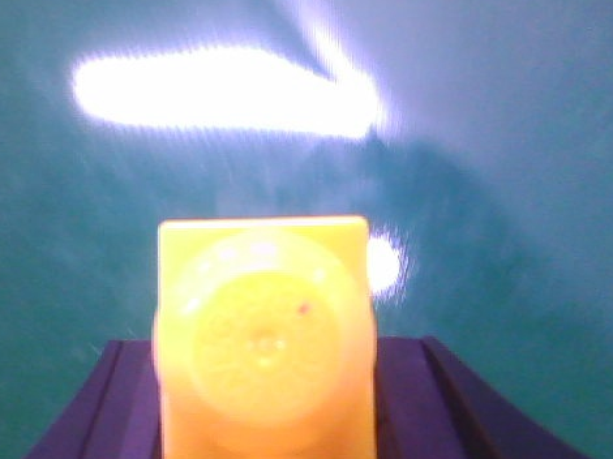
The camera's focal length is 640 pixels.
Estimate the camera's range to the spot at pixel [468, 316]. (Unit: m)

Around 0.344 m.

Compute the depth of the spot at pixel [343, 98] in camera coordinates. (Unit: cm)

The depth is 40.0 cm.

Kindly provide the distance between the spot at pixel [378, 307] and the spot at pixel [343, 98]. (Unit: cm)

Best guess: 13.4 cm.

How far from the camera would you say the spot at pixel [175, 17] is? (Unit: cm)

That's 42.3 cm.

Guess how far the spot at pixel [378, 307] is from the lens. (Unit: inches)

Around 13.7 in.

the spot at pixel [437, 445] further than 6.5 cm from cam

yes

